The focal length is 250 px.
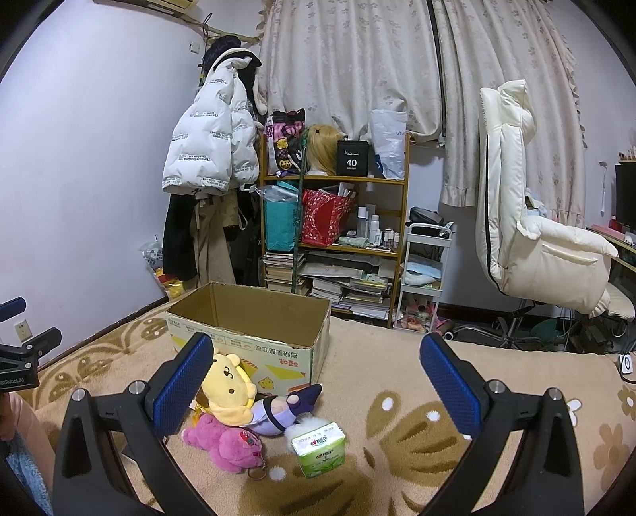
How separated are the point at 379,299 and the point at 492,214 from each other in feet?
2.301

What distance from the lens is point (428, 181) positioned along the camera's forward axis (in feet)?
3.818

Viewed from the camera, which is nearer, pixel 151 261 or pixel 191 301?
pixel 191 301

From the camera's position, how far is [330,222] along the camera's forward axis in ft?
3.651

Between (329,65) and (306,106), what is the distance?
0.984 ft

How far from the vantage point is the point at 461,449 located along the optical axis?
0.717 ft

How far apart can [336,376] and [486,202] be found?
675 mm

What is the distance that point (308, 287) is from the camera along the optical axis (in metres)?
1.277

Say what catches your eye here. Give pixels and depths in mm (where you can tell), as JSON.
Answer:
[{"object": "purple doll", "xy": [278, 409], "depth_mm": 253}, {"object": "open cardboard box", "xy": [254, 317], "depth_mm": 462}, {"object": "green tissue pack", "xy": [320, 448], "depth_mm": 195}, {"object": "yellow bear plush", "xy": [228, 387], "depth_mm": 255}, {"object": "cream recliner chair", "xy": [533, 222]}, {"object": "cluttered shelf", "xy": [334, 237], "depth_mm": 1152}]

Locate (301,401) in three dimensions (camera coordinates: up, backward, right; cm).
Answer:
(-16.7, -26.2, -1.9)

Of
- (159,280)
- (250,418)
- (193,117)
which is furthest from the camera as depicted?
(159,280)

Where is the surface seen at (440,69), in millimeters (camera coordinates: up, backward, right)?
(1011, -851, 643)

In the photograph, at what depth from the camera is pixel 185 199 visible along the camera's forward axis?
1038 mm

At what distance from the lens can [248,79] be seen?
3.342 ft

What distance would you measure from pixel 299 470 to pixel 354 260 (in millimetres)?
1034

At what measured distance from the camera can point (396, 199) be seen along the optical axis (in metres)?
1.229

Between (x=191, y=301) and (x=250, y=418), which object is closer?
(x=250, y=418)

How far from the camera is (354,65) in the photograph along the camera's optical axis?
0.952 meters
